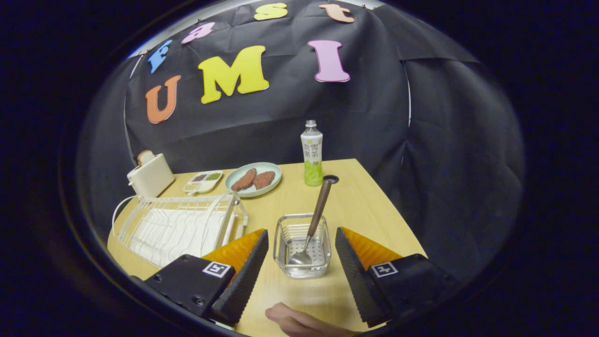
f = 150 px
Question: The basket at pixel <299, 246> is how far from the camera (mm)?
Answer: About 247 millimeters from the camera.

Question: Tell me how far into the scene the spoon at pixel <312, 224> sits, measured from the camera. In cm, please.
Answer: About 21.4 centimeters from the camera.

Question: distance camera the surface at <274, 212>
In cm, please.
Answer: 36.1 centimeters from the camera.

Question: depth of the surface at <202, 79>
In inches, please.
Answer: Estimated at 17.5 inches.

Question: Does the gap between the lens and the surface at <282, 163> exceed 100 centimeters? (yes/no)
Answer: no

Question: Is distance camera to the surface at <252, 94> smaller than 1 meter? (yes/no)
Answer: yes

